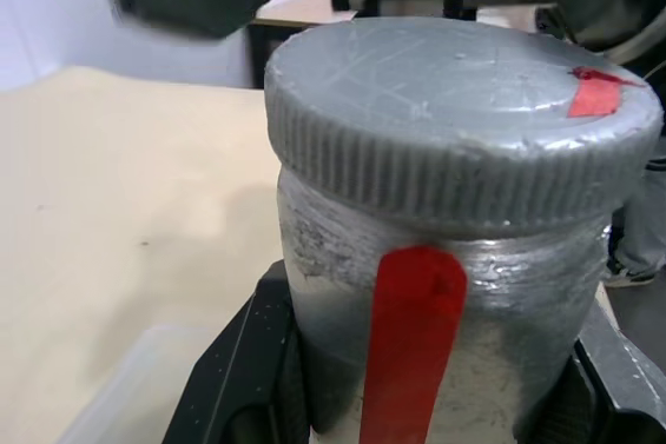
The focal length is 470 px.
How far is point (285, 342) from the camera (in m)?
0.065
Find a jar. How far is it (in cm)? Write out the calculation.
Position in the image: (413, 389)
Edges: (285, 267), (602, 267)
Size in the image = 602 − 285 = 317 px
Physical size ≈ 4.1 cm
Depth = focal length × physical size / size in the image = 470 × 4.1 / 317 = 6.1 cm
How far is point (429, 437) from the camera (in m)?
0.064
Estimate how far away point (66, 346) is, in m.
0.277
